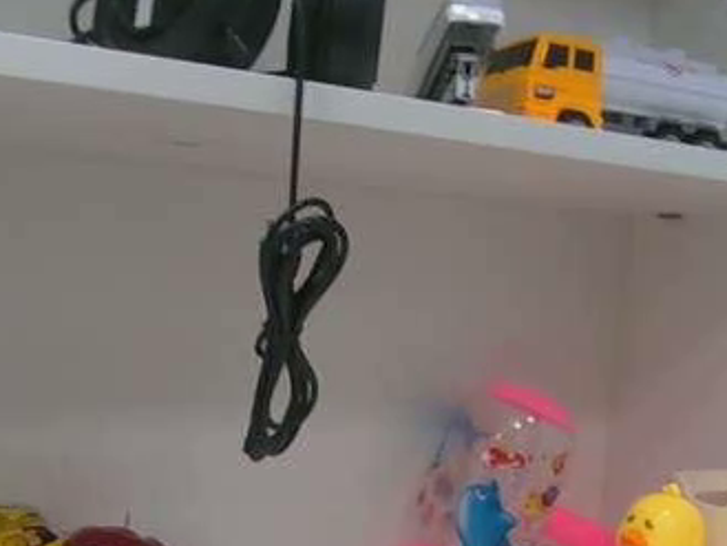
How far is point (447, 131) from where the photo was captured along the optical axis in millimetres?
406

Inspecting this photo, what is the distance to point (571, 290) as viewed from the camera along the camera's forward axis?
72.7 cm

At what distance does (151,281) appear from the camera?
54.0 cm

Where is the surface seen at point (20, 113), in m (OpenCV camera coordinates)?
(-0.176, -0.082, 0.383)

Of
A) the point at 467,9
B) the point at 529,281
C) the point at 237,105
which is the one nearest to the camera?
the point at 237,105

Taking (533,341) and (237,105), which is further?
(533,341)

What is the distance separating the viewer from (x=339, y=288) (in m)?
0.612

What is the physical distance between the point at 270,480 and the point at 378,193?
0.244 meters

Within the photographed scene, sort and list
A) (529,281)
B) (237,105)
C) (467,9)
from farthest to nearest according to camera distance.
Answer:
(529,281)
(467,9)
(237,105)

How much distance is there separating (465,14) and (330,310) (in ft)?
0.799

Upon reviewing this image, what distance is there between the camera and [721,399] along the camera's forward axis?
662 millimetres

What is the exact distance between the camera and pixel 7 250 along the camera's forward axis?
0.491m

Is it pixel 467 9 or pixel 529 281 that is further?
pixel 529 281

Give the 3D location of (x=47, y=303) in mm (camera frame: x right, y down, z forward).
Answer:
(-217, 21, 505)

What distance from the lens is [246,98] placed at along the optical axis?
0.355 meters

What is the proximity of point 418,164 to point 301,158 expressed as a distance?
0.073 meters

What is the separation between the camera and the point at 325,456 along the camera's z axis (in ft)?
2.015

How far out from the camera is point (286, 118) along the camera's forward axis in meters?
0.372

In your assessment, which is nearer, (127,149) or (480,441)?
(127,149)

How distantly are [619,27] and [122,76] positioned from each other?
1.809 feet

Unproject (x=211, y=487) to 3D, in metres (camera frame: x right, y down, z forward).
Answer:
(-0.117, 0.164, 0.568)

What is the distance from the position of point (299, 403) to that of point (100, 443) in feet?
0.706

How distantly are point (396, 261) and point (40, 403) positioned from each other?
298mm
